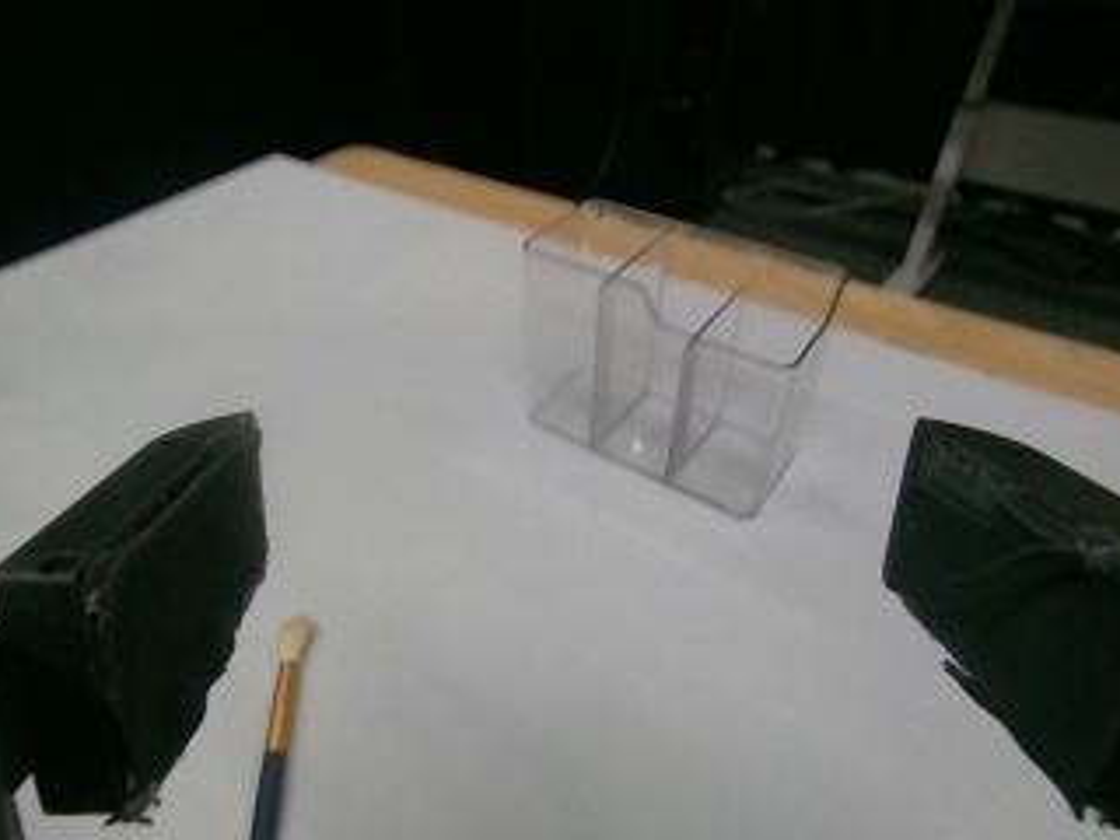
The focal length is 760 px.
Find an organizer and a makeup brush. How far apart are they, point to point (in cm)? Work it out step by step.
Organizer: pixel (638, 306), depth ≈ 31.4 cm
Makeup brush: pixel (295, 628), depth ≈ 30.4 cm
Difference across the image ≈ 19.0 cm
Depth difference = 31.4 - 30.4 = 1.0 cm
Distance = √(difference across the image² + depth difference²) = √(19.0² + 1.0²) = 19.0 cm
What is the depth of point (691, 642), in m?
0.298
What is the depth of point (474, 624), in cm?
30.7
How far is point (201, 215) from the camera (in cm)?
60.6
